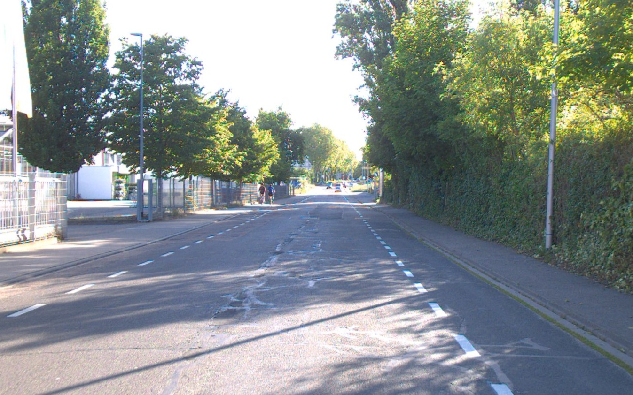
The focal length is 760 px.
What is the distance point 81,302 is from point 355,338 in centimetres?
444

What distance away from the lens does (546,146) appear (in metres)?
17.9

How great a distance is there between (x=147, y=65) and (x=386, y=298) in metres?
27.3

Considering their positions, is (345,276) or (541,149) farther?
(541,149)

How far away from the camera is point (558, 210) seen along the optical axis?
611 inches

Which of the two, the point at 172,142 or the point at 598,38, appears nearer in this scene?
the point at 598,38

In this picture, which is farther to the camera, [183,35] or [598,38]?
[183,35]

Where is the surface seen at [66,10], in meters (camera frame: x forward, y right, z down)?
(30.87, -10.01, -7.16)

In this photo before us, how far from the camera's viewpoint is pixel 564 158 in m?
15.4

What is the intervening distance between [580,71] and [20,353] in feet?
28.1

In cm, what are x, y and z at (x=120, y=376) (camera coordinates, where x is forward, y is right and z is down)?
(626, -158, 138)

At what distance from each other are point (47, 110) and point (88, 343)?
24982mm

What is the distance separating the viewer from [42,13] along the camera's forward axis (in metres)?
30.6

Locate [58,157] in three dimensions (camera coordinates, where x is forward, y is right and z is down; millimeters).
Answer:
(31002, -10321, -1545)

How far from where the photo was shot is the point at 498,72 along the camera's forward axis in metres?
19.5

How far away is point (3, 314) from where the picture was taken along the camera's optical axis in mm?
9430

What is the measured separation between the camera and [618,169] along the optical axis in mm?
12132

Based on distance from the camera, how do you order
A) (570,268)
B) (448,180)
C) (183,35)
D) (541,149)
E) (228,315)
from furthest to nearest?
1. (183,35)
2. (448,180)
3. (541,149)
4. (570,268)
5. (228,315)

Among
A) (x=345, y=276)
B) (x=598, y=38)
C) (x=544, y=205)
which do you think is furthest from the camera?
(x=544, y=205)

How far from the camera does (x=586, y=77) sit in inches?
450

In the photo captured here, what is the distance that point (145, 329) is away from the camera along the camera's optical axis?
8.13m

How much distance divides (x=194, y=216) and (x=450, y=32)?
1511 centimetres

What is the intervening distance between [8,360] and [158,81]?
28.7m
